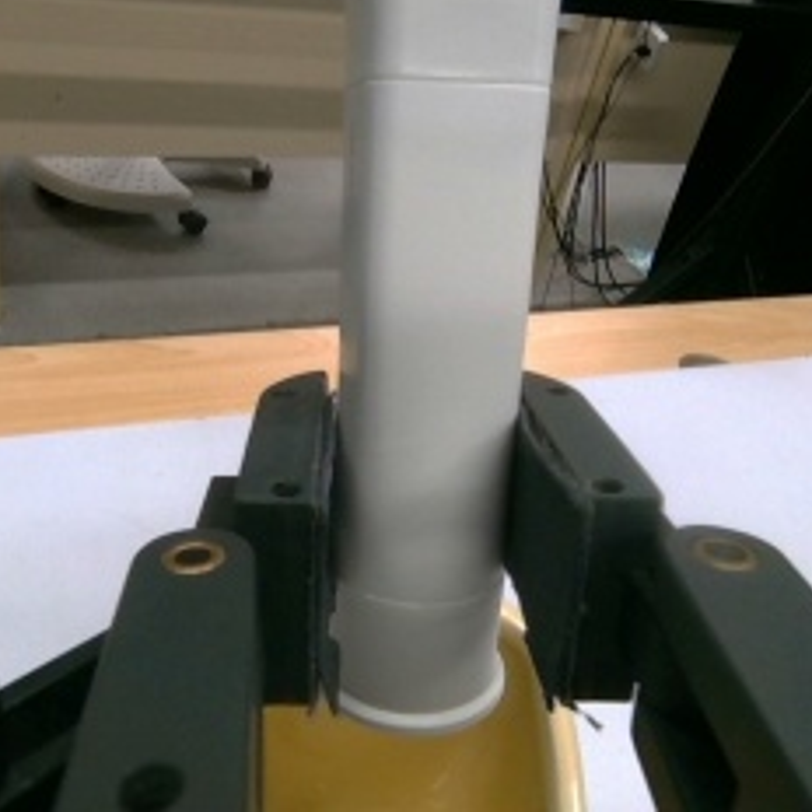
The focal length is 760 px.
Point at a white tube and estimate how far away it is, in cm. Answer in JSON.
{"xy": [453, 40], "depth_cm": 7.7}
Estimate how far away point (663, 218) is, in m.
2.013
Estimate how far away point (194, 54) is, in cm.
124.6
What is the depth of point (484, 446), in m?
0.090
